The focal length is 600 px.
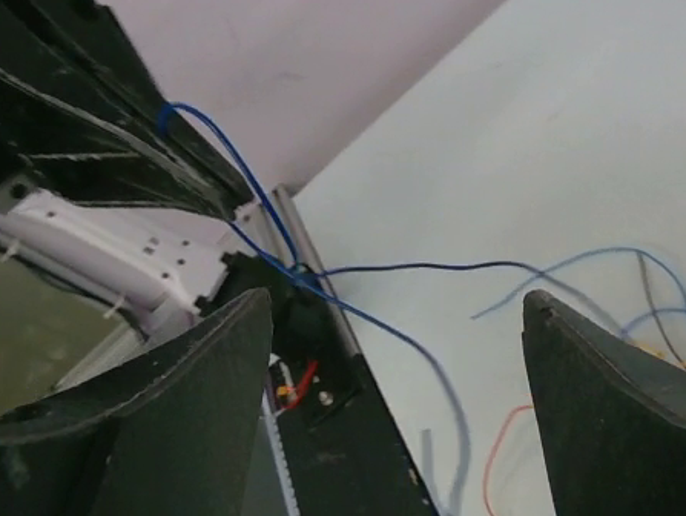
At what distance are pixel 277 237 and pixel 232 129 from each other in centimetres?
16.5

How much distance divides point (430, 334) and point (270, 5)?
0.48 meters

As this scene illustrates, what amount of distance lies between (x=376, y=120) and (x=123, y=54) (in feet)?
2.18

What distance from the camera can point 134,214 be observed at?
0.57m

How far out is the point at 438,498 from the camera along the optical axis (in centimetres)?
49.0

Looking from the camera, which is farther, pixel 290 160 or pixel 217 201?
pixel 290 160

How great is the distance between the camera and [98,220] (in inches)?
21.86

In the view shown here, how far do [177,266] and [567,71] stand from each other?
464mm

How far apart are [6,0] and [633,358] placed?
0.21 meters

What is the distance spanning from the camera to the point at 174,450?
86 mm

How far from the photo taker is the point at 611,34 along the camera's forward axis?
629 millimetres

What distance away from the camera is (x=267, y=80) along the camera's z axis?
82.8cm

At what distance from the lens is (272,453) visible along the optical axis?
63.6cm

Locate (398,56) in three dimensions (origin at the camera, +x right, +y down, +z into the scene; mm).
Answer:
(81, -294, 856)

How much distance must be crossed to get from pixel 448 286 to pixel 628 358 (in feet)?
1.67

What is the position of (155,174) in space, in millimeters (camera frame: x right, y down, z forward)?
(-66, -30, 218)

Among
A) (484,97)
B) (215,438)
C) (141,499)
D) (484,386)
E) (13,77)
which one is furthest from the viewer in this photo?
(484,97)

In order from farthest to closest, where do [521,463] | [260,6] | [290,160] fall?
[290,160]
[260,6]
[521,463]

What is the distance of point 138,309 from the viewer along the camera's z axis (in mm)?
976

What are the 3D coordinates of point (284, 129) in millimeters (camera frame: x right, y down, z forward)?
(-83, -187, 878)

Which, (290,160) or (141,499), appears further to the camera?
(290,160)

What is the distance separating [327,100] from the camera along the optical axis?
2.851 ft

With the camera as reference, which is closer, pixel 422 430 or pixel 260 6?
pixel 422 430
